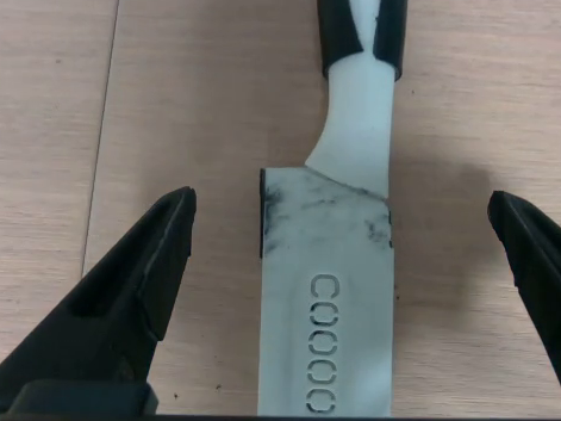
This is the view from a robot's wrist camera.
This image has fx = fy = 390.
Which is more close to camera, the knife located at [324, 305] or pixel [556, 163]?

The knife located at [324, 305] is closer.

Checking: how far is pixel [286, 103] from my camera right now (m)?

It's roughly 0.164 m from the lens.

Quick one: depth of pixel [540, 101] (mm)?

It's 156 mm away.

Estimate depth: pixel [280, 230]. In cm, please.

Roughly 12.7 cm.

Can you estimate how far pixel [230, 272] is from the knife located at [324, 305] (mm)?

approx 46 mm

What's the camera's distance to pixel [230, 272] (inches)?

Depth: 6.1 in.

